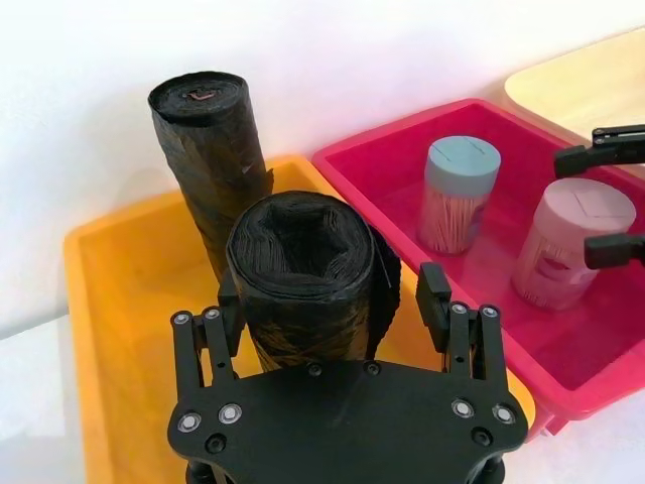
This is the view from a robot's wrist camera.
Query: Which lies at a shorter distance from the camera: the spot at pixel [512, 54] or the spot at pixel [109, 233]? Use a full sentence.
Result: Of the spot at pixel [512, 54] and the spot at pixel [109, 233], nearest the camera position is the spot at pixel [109, 233].
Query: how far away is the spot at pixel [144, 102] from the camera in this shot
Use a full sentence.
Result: The distance between the camera and the spot at pixel [144, 102] comes out to 0.235 metres.
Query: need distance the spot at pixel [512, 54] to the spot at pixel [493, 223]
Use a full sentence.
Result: The direct distance between the spot at pixel [512, 54] and the spot at pixel [493, 223] works out to 0.176 metres.
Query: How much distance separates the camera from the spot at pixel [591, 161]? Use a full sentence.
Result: The spot at pixel [591, 161] is at a depth of 0.225 metres.
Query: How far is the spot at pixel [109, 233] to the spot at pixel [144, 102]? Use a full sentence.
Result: The segment joining the spot at pixel [109, 233] and the spot at pixel [144, 102] has a length of 0.091 metres.
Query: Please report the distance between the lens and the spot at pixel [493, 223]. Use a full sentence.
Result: Looking through the camera, the spot at pixel [493, 223] is about 0.351 metres away.
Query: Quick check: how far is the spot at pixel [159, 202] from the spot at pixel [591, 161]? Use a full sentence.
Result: In the real scene, the spot at pixel [159, 202] and the spot at pixel [591, 161] are separated by 0.273 metres, point to point.
